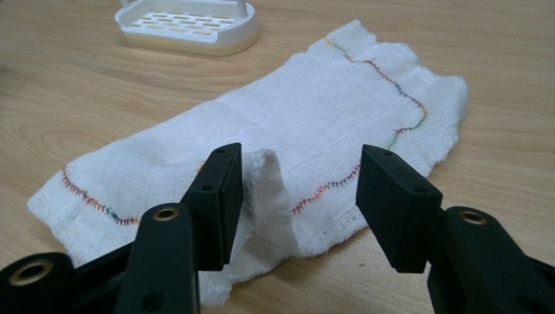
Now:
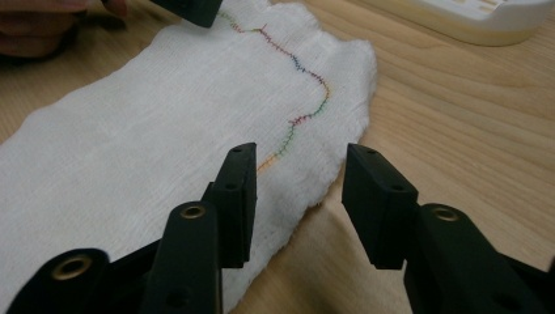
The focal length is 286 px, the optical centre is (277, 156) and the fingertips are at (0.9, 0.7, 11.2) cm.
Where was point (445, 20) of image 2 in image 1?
[201, 46]
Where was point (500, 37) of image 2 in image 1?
[233, 48]
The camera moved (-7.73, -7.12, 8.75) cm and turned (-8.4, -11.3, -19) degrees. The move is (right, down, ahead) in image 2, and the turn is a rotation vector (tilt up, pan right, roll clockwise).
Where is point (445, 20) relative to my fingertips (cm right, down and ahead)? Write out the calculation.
Match in image 1: (201, 46)
Lens distortion: small
Without the rotation = (201, 46) rotated by (8.4, 11.3, 19) degrees = (304, -13)
Shift in x = 304 - 445 = -141 px
Pixels from centre = 304 - 277 = 27 px
Depth = (focal length × move right - pixels from centre × move ahead) / shift = (286 × (-7.73) - 27 × 8.75) / (-141) = (-2210.78 - 236.25) / (-141) = -2447.03 / (-141) = 17.4 cm
Right of the camera ≈ 10.4 cm
Down from the camera ≈ -8.4 cm
From the fingertips = (right, down, depth) - fingertips = (10.4, -8.4, 17.4) - (0.9, 0.7, 11.2) = (9.5, -9.1, 6.2) cm
Would closing now pinch that exact spot? no
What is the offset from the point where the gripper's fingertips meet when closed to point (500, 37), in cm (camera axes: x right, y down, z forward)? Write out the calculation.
Match in image 1: (233, 48)
Lens distortion: small
Without the rotation = (233, 48) rotated by (8.4, 11.3, 19) degrees = (335, -2)
Shift in x = 335 - 500 = -165 px
Pixels from centre = 335 - 277 = 58 px
Depth = (focal length × move right - pixels from centre × move ahead) / shift = (286 × (-7.73) - 58 × 8.75) / (-165) = (-2210.78 - 507.5) / (-165) = -2718.28 / (-165) = 16.5 cm
Right of the camera ≈ 13.1 cm
Down from the camera ≈ -7.0 cm
From the fingertips = (right, down, depth) - fingertips = (13.1, -7.0, 16.5) - (0.9, 0.7, 11.2) = (12.2, -7.7, 5.3) cm
Would closing now pinch that exact spot? no
